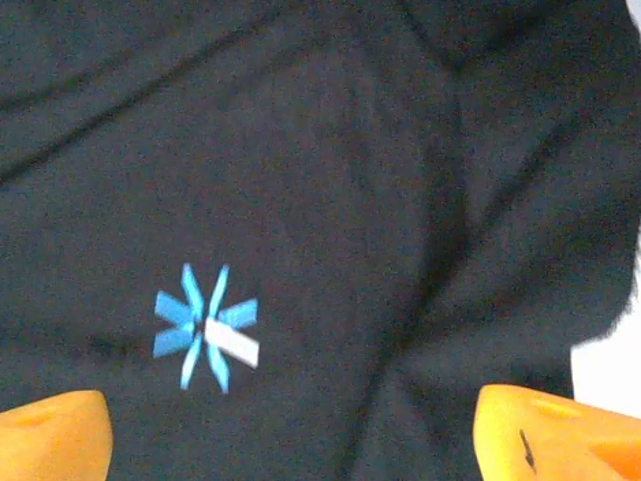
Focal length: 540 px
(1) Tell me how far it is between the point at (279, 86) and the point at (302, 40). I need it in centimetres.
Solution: About 2.2 cm
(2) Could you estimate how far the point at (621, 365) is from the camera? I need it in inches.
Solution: About 8.1 in
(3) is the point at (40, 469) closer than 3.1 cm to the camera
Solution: No
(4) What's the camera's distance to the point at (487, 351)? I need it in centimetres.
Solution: About 21.6 cm
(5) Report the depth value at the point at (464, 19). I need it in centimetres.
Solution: About 20.5 cm
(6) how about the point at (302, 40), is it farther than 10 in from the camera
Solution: No
